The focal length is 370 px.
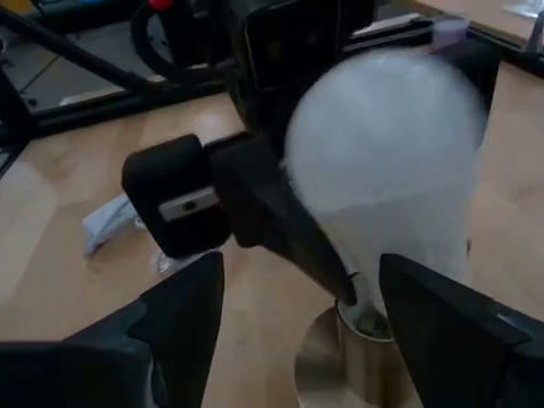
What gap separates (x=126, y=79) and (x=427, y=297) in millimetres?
587

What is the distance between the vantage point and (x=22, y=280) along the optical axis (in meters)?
0.33

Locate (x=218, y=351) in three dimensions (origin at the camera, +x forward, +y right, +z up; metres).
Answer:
(0.243, -0.036, -0.098)

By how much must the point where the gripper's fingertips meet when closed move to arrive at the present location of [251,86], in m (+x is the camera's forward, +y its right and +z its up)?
(0.067, -0.019, 0.075)

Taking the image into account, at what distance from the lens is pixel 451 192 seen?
0.10 meters

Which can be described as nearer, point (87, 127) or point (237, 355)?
point (237, 355)

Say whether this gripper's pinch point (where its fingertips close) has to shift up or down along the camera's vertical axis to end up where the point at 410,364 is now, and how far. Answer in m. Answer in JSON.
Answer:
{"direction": "down", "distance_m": 0.019}

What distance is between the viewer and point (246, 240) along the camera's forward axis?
0.616 ft

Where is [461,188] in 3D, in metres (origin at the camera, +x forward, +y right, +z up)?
(0.101, 0.052, 0.004)

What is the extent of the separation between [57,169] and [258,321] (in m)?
0.39

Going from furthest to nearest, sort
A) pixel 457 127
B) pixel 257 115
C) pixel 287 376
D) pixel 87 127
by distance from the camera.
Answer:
1. pixel 87 127
2. pixel 287 376
3. pixel 257 115
4. pixel 457 127

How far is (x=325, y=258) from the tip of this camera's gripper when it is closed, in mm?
31

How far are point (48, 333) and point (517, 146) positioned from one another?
447 millimetres

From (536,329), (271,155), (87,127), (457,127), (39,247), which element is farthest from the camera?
(87,127)

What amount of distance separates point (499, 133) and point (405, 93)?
0.35 meters

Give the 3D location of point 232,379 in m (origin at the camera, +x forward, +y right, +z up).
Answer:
(0.226, -0.024, -0.108)

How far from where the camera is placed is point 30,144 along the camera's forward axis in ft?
1.92

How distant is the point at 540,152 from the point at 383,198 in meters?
0.33

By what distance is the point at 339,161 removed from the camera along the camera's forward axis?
0.10m

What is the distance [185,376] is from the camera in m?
0.07

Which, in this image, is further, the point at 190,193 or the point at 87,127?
the point at 87,127

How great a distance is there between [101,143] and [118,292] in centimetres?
30.6

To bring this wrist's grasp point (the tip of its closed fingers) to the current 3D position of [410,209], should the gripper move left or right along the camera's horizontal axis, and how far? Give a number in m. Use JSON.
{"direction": "right", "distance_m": 0.029}

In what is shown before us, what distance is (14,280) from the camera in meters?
0.34

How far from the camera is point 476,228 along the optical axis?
287mm

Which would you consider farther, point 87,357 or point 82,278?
point 82,278

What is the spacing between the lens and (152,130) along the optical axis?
53.3 centimetres
